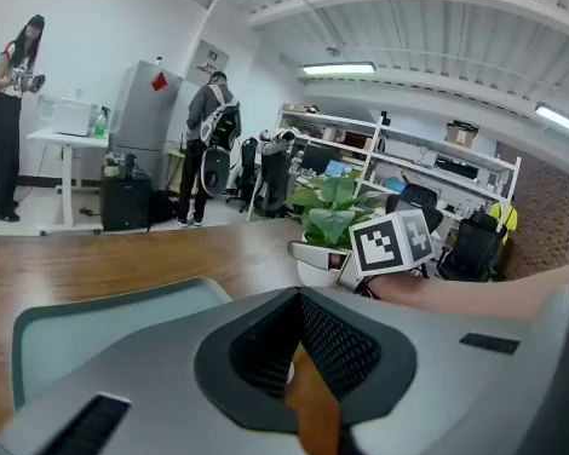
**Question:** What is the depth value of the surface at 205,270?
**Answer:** about 38.6cm

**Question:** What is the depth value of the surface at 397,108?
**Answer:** about 247.7cm

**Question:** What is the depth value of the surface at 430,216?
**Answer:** about 127.1cm

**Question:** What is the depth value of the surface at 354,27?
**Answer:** about 134.6cm

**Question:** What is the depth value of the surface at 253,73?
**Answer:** about 237.6cm

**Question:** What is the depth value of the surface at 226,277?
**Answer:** about 39.1cm

